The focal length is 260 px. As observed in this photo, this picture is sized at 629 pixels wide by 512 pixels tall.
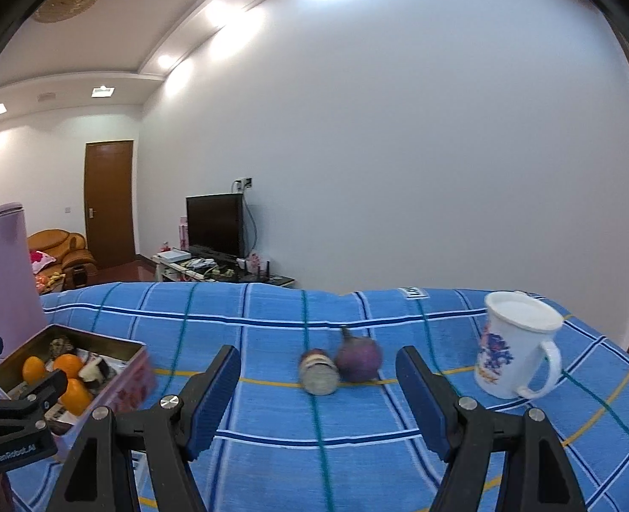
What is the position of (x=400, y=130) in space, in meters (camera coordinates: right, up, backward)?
(0.415, 0.625, -1.130)

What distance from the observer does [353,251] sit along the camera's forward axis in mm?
1393

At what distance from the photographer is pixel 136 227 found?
359.3 centimetres

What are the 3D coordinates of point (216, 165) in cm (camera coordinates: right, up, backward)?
(-82.0, 77.6, -201.0)

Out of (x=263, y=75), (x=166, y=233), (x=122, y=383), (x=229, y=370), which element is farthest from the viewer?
(x=166, y=233)

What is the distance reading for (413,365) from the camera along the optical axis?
0.092m

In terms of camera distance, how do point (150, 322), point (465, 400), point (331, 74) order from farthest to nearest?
point (331, 74), point (150, 322), point (465, 400)

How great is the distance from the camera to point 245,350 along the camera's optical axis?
284 millimetres

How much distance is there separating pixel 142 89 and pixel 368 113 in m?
3.744

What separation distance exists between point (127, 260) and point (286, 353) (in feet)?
14.816

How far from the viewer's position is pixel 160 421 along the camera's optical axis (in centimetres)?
6.0

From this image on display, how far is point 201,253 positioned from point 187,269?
287mm

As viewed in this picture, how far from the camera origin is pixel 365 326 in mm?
305

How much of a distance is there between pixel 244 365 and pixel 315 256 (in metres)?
1.286

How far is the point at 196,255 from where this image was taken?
6.848 feet

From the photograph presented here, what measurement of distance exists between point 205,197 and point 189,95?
1452mm

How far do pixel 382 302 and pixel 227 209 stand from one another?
1.639 m

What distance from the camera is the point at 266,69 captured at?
5.107ft

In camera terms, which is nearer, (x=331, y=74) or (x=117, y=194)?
(x=331, y=74)

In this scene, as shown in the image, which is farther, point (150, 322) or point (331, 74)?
point (331, 74)

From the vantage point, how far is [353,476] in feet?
0.449

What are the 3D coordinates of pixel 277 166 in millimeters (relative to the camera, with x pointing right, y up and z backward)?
(-239, 587, -1619)

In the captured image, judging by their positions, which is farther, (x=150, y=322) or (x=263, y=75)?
(x=263, y=75)
